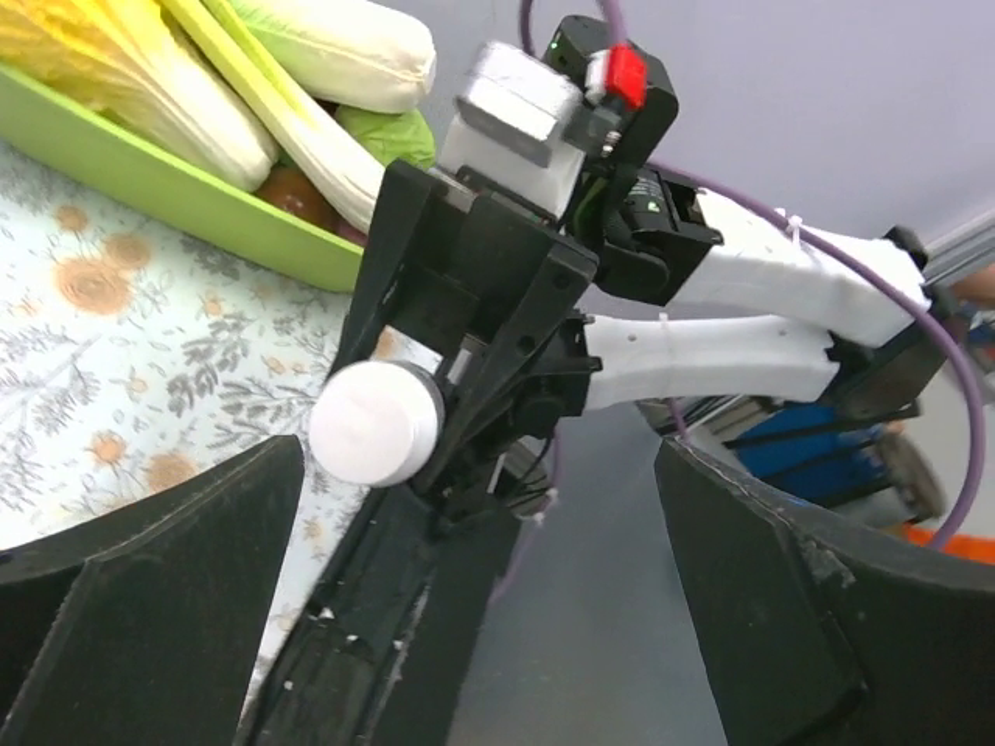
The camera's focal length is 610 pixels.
Sideways, where's the green dish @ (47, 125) compared to the fingertips? Left 0.274 metres
Give me the depth of the green dish. Approx. 0.376 metres
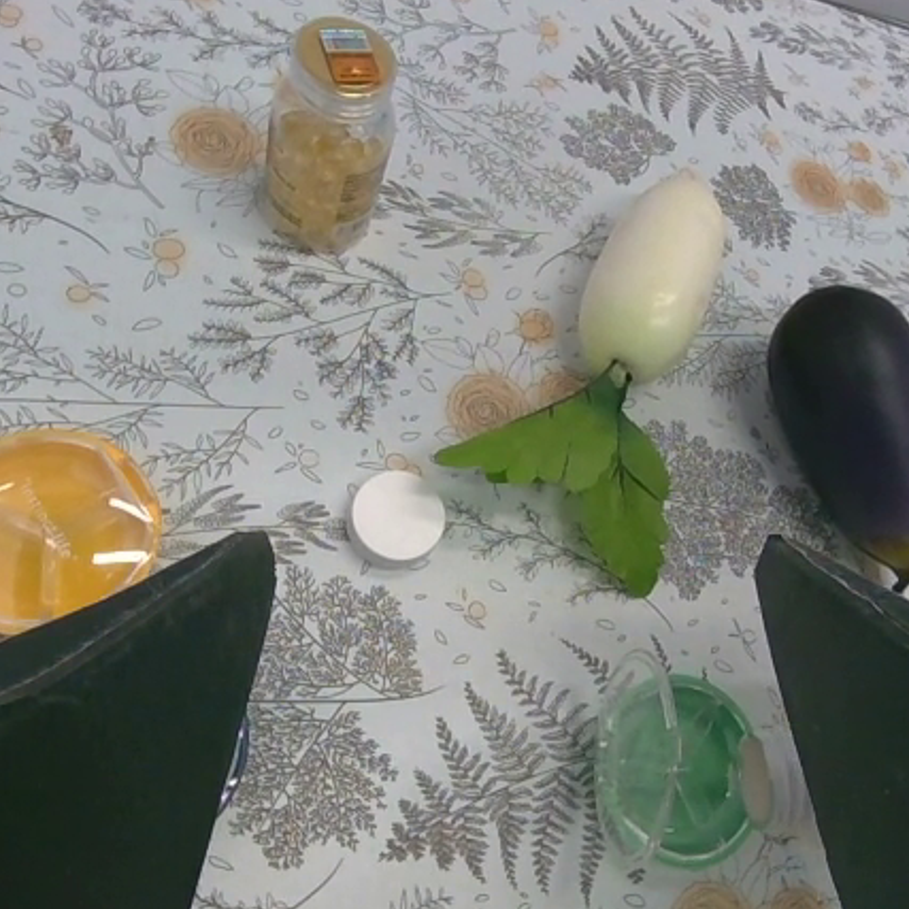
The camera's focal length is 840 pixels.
Sideways, where's the green leaf @ (563, 443) compared to the fingertips? Right 0.017 metres
Give me the depth of the white cap @ (397, 524). Approx. 0.339 metres
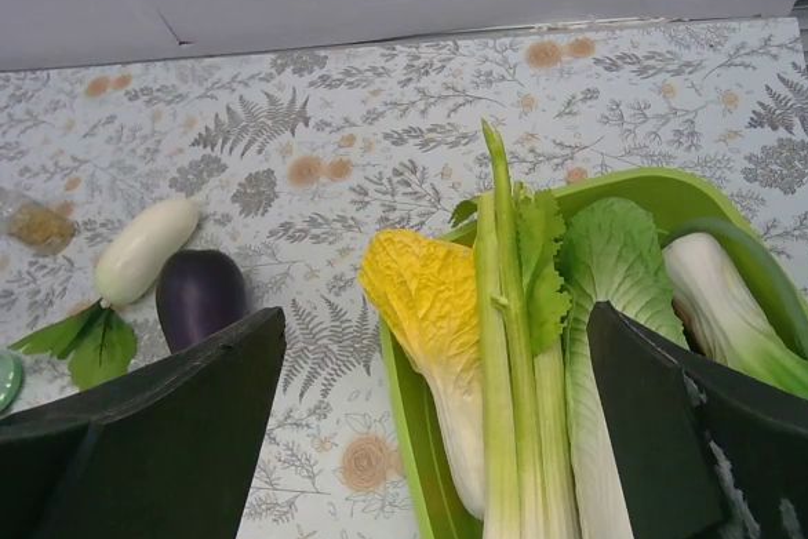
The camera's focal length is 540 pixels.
Sideways, where's the green container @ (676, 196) compared to the fingertips? Right 0.180 metres
Give me the depth of the green container. Approx. 0.414 metres
